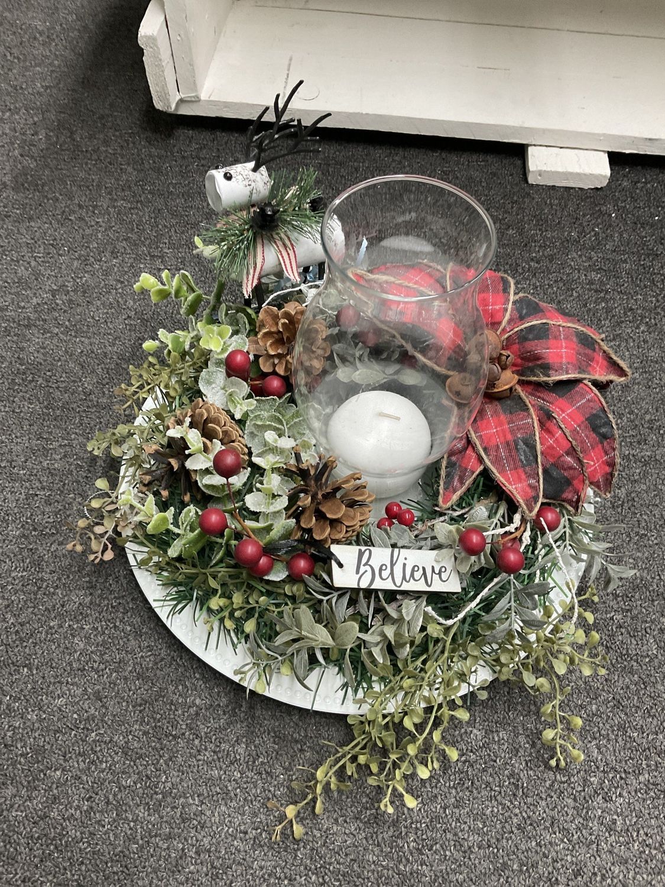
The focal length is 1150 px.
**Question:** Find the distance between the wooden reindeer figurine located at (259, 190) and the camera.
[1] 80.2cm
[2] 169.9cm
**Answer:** [1] 80.2cm

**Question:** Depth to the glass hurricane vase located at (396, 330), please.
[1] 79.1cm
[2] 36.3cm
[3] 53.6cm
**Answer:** [1] 79.1cm

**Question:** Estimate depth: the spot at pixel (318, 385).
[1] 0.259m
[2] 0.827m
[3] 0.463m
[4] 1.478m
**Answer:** [2] 0.827m

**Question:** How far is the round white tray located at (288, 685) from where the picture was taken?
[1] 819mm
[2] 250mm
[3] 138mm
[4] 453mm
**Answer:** [1] 819mm

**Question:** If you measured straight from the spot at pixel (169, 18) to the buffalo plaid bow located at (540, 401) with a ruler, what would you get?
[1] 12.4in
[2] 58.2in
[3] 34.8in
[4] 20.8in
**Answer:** [4] 20.8in

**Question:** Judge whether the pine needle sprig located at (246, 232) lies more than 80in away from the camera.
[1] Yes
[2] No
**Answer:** [2] No

